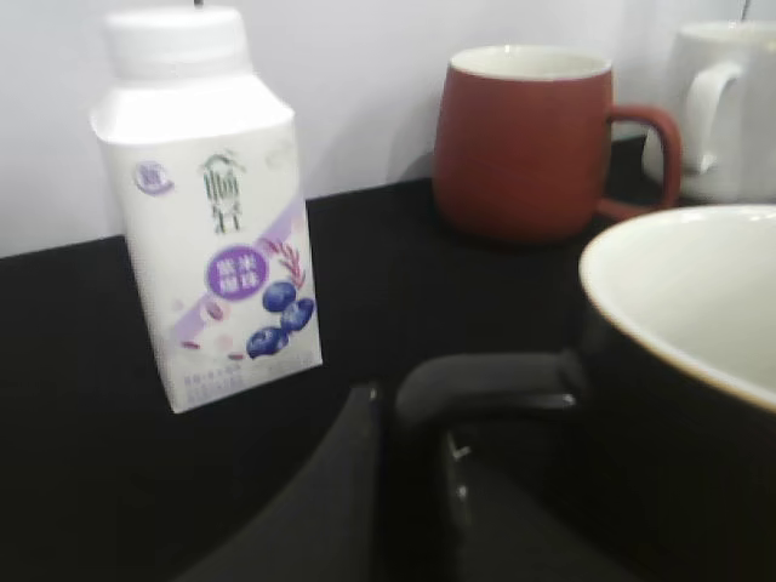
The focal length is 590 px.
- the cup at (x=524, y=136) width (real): 11.3 cm
